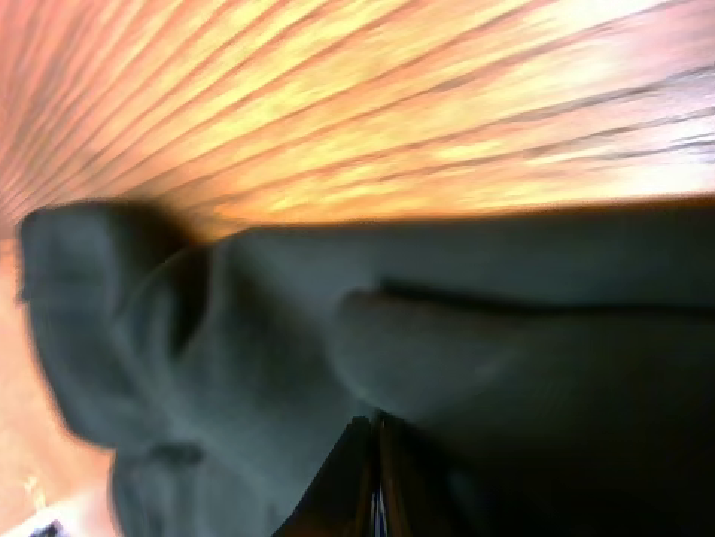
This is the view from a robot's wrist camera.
Which has the larger depth value, point (110, 406) or point (633, 63)? Answer in a sentence.
Point (110, 406) is the more distant one.
Report the depth value at point (595, 228). Measure in mm. Tell me briefly.
Around 71 millimeters.
Do you think point (298, 231) or point (638, 224) is closer to the camera? Answer in a sentence.
That would be point (638, 224).
Can you tell how far point (438, 334) is from the camera, in mm? Tell me briefly.
Maybe 86 millimeters.
Say the depth of point (520, 237). Measure in mm. Tell me briefly.
79 millimeters or so.
